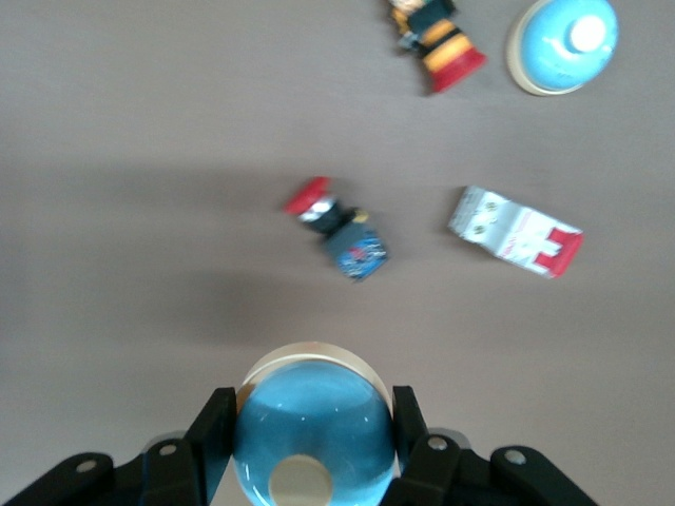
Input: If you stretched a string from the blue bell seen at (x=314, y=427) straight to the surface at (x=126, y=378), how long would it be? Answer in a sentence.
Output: The actual distance between the blue bell seen at (x=314, y=427) and the surface at (x=126, y=378) is close to 295 millimeters.
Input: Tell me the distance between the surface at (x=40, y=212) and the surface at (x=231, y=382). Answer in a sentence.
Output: The 3D distance between the surface at (x=40, y=212) and the surface at (x=231, y=382) comes to 204 millimeters.
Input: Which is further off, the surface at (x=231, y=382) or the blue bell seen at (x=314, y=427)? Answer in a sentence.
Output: Checking the surface at (x=231, y=382) against the blue bell seen at (x=314, y=427), the farther from the camera turns out to be the surface at (x=231, y=382).
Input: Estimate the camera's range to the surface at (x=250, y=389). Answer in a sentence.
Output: From the look of it, the surface at (x=250, y=389) is 146 millimeters from the camera.
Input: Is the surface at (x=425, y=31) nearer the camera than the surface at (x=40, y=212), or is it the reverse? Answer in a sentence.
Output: Looking at the surface at (x=425, y=31) and the surface at (x=40, y=212), the camera sits closer to the surface at (x=425, y=31).
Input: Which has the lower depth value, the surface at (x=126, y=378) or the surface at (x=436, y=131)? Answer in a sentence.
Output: When the surface at (x=126, y=378) and the surface at (x=436, y=131) are compared by distance to the camera, the closer is the surface at (x=436, y=131).
